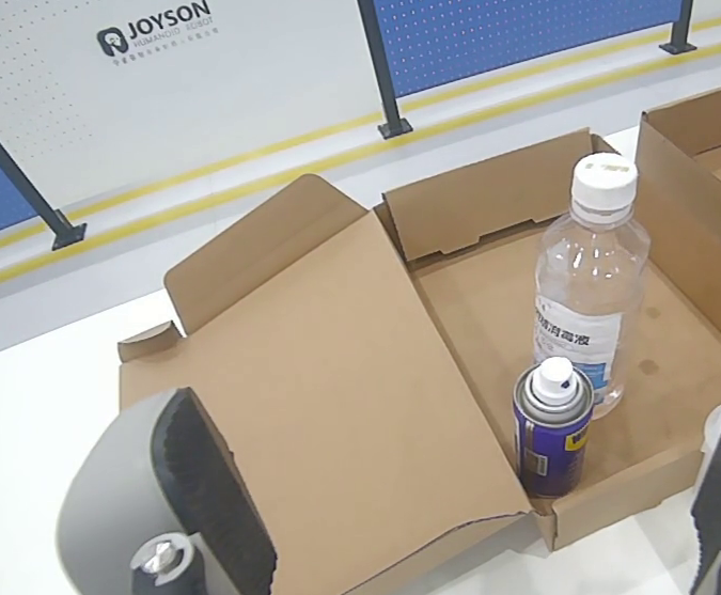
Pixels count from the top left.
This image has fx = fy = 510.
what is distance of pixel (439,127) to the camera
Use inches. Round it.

92 inches

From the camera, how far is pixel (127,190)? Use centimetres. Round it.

249 centimetres

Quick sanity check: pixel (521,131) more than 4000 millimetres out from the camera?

No

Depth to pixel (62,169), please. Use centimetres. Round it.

237 centimetres

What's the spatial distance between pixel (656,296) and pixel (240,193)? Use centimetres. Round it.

211 centimetres

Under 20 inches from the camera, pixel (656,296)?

Yes

